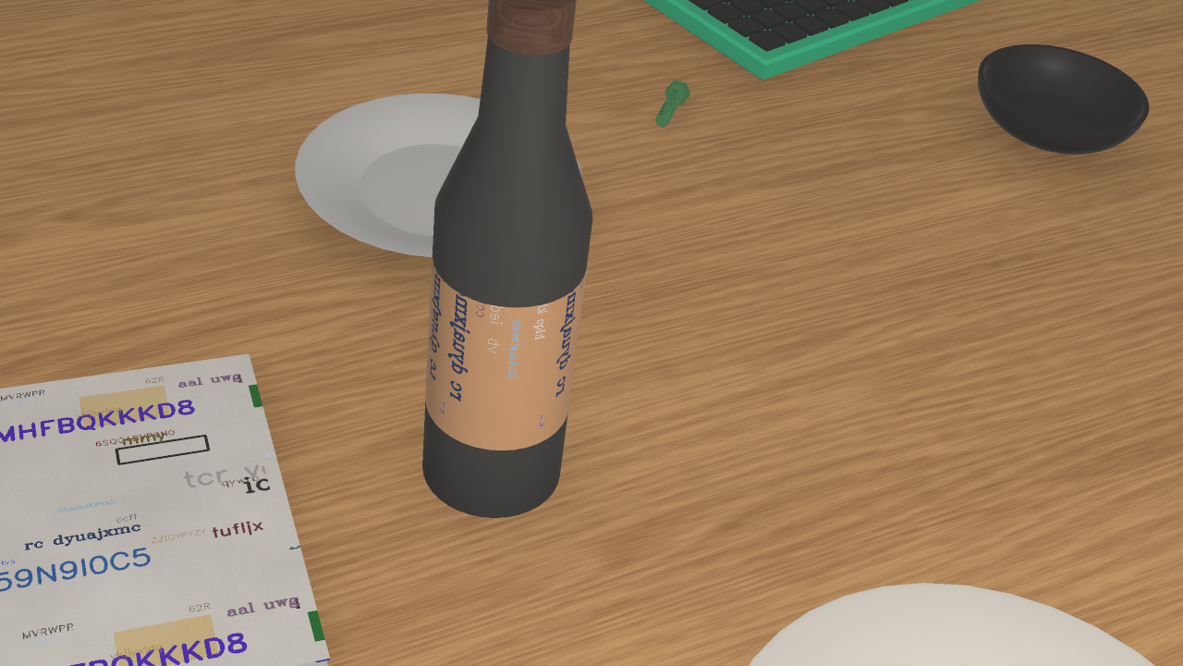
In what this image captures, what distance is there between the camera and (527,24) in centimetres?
52.7

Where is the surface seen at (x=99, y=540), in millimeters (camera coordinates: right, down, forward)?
(-193, 82, 617)

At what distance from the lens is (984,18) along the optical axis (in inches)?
41.26

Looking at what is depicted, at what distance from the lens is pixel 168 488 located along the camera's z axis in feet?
2.105

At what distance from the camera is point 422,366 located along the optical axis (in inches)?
28.67

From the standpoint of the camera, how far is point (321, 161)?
822 mm

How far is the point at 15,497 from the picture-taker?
2.066ft

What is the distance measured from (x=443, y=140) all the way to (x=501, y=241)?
306mm

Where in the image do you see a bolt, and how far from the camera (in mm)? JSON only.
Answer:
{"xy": [672, 102], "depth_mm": 909}

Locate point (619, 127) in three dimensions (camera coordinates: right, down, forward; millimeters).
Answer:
(16, -118, 901)

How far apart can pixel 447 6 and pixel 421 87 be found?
0.097 m

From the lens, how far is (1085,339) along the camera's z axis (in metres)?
0.795

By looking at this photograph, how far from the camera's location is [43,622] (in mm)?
584

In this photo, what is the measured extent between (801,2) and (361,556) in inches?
20.70

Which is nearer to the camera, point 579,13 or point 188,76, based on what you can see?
point 188,76

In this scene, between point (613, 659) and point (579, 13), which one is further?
point (579, 13)

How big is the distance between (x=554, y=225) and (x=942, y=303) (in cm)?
30.4
